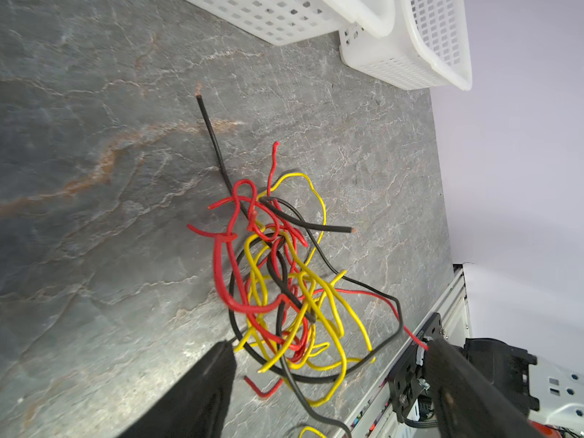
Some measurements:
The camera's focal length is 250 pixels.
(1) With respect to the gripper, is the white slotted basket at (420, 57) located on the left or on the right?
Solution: right
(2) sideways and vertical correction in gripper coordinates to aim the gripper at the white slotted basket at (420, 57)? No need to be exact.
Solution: right by 10 cm and up by 11 cm
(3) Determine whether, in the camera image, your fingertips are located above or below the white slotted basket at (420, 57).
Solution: below
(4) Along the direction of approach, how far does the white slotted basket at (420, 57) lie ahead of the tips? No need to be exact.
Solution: 24 cm
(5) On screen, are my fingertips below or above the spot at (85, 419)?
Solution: above
